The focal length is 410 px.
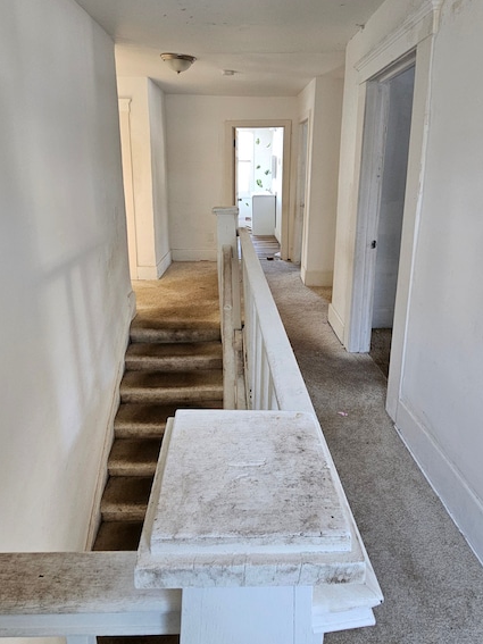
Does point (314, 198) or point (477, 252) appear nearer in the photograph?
point (477, 252)

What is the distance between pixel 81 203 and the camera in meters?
2.30

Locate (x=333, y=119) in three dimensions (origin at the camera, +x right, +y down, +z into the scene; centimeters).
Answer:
(99, -219, 414)

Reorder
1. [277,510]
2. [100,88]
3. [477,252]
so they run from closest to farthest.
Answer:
[277,510], [477,252], [100,88]

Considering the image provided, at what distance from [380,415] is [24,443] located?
180 centimetres

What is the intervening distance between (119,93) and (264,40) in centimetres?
199

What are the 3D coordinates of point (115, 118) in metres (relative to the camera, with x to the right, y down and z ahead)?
(-0.97, -1.59, 3.02)

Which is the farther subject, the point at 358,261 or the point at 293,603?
the point at 358,261

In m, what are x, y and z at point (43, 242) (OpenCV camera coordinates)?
(-0.86, -0.36, 1.79)

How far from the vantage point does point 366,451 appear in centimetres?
217

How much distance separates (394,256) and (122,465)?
2.70 metres

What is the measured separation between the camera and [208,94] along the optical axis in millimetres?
4930

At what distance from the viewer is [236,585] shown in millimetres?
462

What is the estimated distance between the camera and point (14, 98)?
148 centimetres

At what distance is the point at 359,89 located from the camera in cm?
266

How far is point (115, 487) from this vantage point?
122 inches

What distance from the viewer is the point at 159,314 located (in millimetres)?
3768

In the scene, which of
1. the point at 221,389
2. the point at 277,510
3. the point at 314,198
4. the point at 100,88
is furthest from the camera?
the point at 314,198

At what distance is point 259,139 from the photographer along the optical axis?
951 centimetres

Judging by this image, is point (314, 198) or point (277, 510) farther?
point (314, 198)

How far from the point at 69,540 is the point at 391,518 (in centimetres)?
163

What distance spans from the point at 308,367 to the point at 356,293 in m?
0.66

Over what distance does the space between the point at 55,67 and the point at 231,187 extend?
3.62 m
